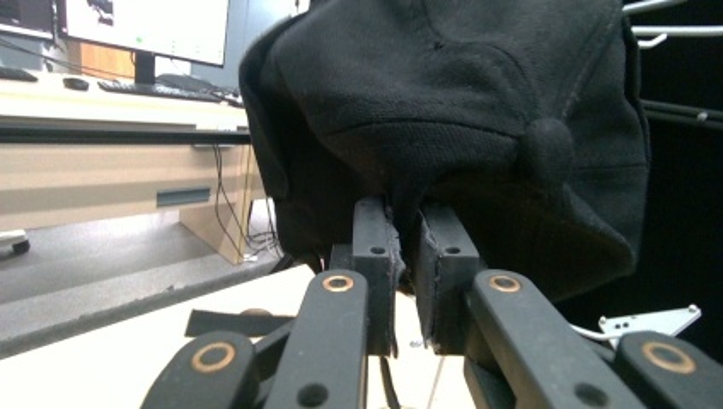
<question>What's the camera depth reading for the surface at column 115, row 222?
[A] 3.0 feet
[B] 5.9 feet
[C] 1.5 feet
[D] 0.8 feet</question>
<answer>[B]</answer>
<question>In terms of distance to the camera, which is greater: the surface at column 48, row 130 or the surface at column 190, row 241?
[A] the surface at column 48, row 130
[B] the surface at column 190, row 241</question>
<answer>[B]</answer>
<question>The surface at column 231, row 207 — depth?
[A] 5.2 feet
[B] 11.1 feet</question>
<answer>[A]</answer>
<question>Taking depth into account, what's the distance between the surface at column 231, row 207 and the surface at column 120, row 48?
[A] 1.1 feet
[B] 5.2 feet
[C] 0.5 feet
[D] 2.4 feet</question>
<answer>[D]</answer>
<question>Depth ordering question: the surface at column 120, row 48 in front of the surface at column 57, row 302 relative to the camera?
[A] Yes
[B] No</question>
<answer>[B]</answer>
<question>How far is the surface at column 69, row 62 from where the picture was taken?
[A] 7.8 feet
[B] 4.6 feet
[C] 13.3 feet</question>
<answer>[B]</answer>
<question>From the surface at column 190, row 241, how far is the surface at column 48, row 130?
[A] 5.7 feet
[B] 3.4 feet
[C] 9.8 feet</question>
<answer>[B]</answer>
